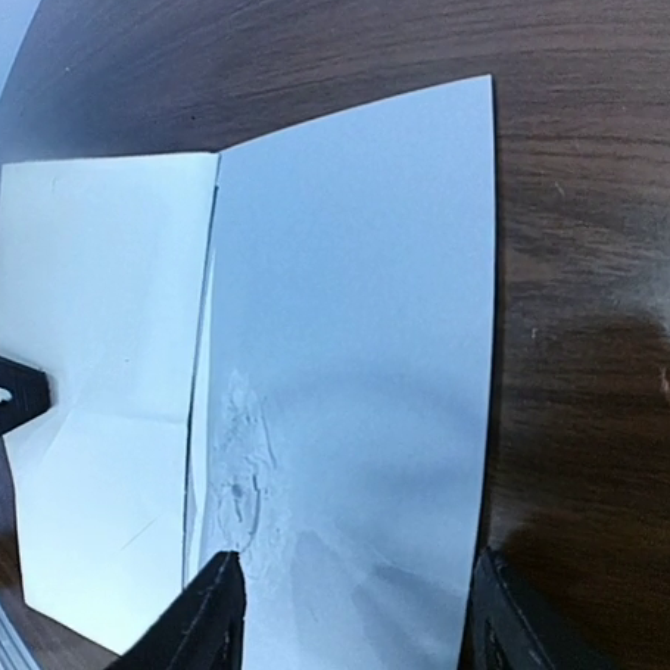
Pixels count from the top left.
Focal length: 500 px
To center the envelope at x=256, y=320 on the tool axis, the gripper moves 28 millimeters to the left and 29 millimeters up.
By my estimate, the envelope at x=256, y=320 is 140 millimeters from the camera.
